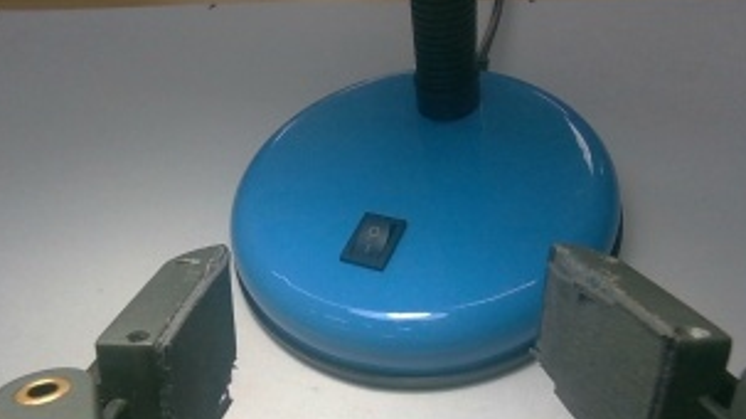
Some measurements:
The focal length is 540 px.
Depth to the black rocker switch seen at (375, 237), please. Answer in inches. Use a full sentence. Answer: The distance from the camera to the black rocker switch seen at (375, 237) is 6.9 in.
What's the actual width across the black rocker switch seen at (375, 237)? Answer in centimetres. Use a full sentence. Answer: The black rocker switch seen at (375, 237) has a width of 1.4 cm.
